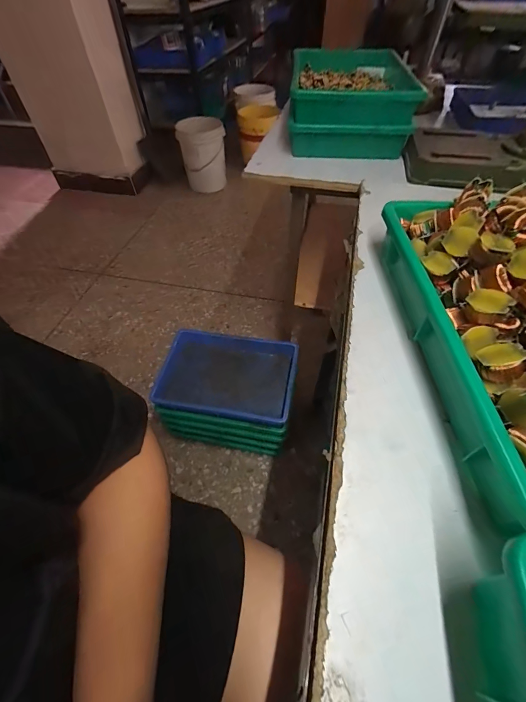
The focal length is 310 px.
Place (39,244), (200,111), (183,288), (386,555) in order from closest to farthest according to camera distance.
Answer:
1. (386,555)
2. (183,288)
3. (39,244)
4. (200,111)

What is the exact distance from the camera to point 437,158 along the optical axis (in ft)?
1.789

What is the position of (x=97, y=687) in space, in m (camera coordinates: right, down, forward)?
(-0.086, 0.175, 0.160)

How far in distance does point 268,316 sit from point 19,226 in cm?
179.5

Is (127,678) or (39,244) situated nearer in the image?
(127,678)

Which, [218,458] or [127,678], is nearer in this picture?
[127,678]

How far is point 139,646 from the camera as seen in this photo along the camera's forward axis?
17.7 centimetres

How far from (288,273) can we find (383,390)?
118.2cm

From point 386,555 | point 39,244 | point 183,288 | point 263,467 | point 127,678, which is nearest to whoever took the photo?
point 127,678

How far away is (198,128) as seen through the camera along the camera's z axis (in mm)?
1938

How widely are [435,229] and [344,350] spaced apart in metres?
0.176

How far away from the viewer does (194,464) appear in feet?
3.167

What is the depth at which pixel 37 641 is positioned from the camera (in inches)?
6.36

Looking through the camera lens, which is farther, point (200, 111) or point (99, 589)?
point (200, 111)

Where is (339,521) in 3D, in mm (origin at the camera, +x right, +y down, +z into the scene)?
(56, 124, 225)

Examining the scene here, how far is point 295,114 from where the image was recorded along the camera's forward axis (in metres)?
0.594

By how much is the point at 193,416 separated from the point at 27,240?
1.746m

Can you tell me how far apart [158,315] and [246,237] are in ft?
2.157

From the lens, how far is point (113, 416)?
23.9cm

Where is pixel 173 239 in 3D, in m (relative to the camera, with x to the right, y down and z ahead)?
(-0.504, -0.625, 1.728)

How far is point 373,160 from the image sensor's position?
0.649 metres

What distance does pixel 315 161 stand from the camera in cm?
65.1

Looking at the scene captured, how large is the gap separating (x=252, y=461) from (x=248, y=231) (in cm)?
120.4
